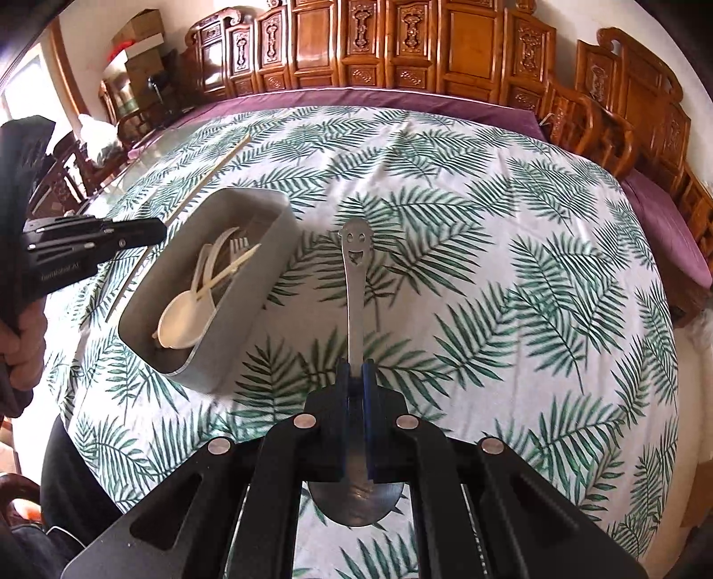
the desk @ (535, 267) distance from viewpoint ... 250 millimeters.
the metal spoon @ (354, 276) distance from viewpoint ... 147 millimeters.
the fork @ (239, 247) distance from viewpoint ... 270 millimeters.
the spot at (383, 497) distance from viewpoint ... 90 millimeters.
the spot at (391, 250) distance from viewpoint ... 277 millimeters.
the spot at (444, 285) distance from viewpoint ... 249 millimeters.
